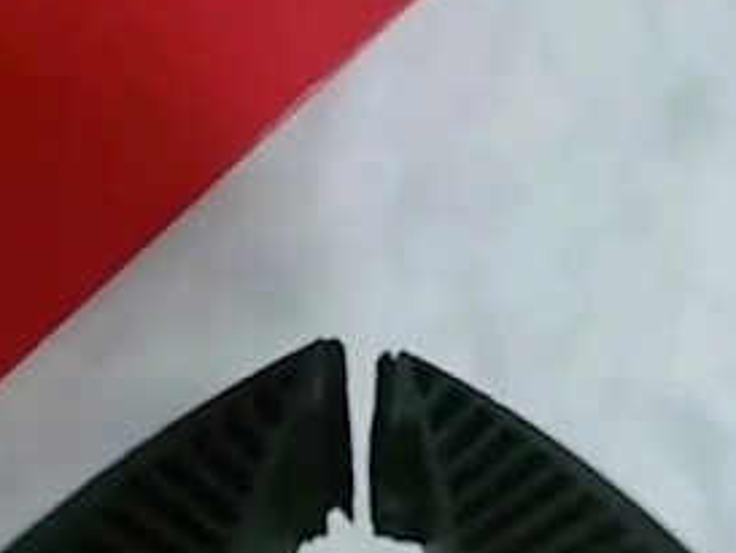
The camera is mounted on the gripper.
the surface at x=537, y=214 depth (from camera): 143 mm
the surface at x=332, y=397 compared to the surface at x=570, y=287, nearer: the surface at x=332, y=397
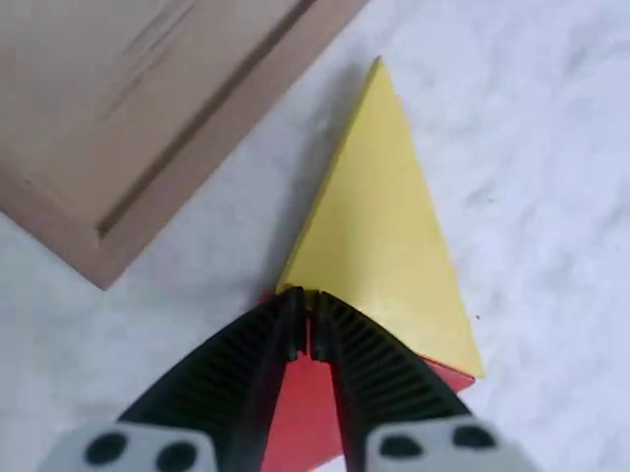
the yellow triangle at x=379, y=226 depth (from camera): 122 mm
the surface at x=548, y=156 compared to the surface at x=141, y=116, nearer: the surface at x=141, y=116
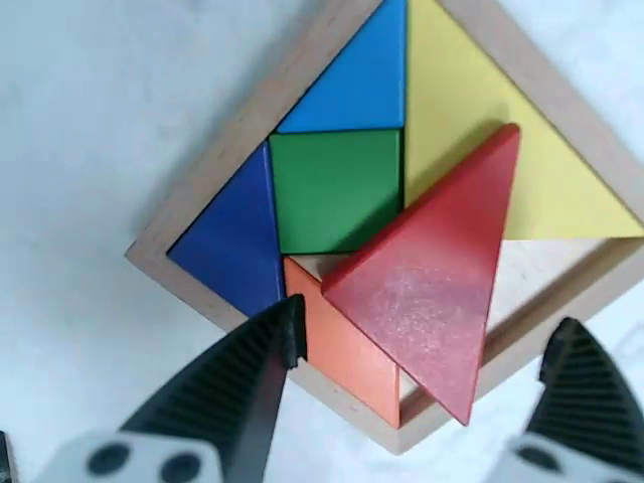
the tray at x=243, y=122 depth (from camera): 122 mm
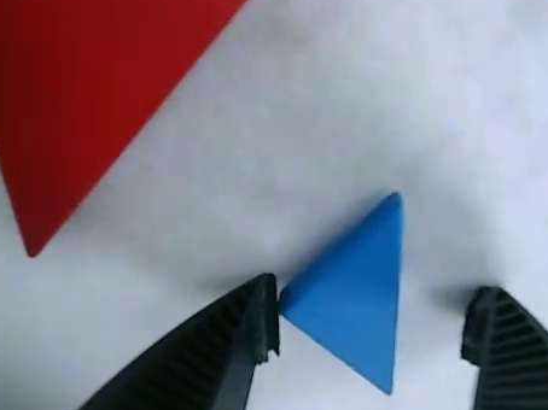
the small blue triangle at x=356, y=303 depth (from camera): 115 mm
